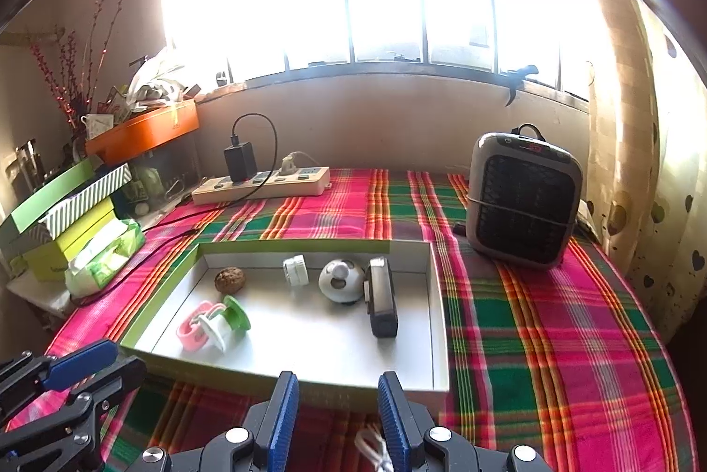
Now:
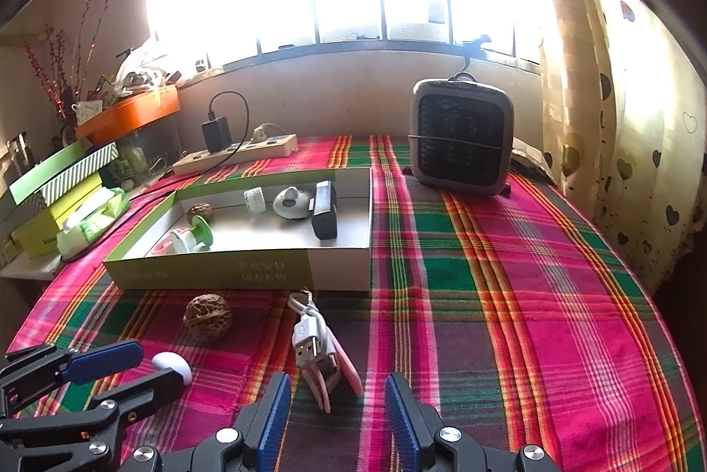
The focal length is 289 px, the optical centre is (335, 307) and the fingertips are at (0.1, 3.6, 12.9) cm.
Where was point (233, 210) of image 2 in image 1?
[267, 275]
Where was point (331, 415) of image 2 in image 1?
out of view
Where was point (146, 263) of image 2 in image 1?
[174, 363]
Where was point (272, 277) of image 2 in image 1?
[333, 403]
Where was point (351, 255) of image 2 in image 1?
[428, 394]
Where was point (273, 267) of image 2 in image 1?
[336, 397]
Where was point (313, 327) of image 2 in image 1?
out of view
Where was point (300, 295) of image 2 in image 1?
[371, 439]
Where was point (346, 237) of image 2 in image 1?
[407, 336]
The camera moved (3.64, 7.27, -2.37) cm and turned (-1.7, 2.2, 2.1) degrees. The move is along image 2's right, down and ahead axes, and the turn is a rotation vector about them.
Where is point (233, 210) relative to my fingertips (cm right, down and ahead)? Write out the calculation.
Same point in image 1: (267, 275)
Lens distortion: too large to triangulate
Depth by eye ≈ 30.3 cm
Right of the camera ≈ -11.7 cm
Down from the camera ≈ -11.0 cm
From the fingertips = (right, down, depth) − fingertips = (-11.7, -11.0, 30.3) − (0.1, 3.6, 12.9) = (-11.8, -14.6, 17.4) cm
Would closing now pinch that exact spot? no
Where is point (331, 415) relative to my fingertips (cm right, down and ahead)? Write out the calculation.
Same point in image 1: out of view, so can't triangulate
Depth by eye ≈ 13.7 cm
Right of the camera ≈ -0.2 cm
Down from the camera ≈ 5.4 cm
From the fingertips = (right, down, depth) − fingertips = (-0.2, 5.4, 13.7) − (0.1, 3.6, 12.9) = (-0.3, 1.8, 0.8) cm
Would closing now pinch that exact spot? no
